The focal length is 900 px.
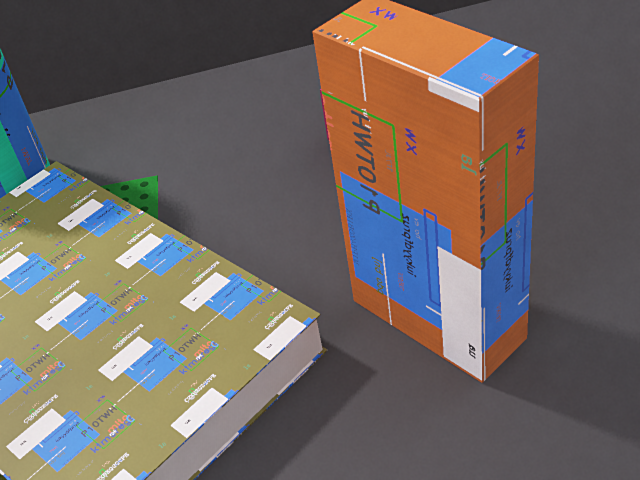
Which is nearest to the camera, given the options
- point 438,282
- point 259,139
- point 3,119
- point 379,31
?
point 379,31

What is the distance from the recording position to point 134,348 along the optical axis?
45.0 cm

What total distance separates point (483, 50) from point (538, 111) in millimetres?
259

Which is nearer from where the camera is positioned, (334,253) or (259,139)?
(334,253)

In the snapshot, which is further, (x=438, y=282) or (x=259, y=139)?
(x=259, y=139)

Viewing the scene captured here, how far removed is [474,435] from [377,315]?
0.293 feet

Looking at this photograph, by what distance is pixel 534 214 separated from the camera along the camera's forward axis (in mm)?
525

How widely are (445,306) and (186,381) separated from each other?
0.129 meters

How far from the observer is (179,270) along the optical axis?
19.17 inches

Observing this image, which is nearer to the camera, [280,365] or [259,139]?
[280,365]

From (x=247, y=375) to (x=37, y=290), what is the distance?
139mm

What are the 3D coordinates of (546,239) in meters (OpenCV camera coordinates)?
(0.128, 0.000, 0.509)

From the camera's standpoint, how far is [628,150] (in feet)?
1.821

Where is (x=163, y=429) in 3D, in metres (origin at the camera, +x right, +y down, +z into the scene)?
(-0.072, 0.087, 0.412)

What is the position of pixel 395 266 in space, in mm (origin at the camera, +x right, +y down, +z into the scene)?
(37, 13, 439)

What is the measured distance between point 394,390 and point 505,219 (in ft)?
0.369

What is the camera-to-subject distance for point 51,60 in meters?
0.973

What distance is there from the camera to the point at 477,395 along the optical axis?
0.438 metres

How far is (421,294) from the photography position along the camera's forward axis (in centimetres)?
43.6

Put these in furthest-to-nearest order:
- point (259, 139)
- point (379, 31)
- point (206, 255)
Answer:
point (259, 139) > point (206, 255) > point (379, 31)

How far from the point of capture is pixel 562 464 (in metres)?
0.405

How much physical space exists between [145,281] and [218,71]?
250mm

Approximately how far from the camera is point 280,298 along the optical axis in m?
0.462
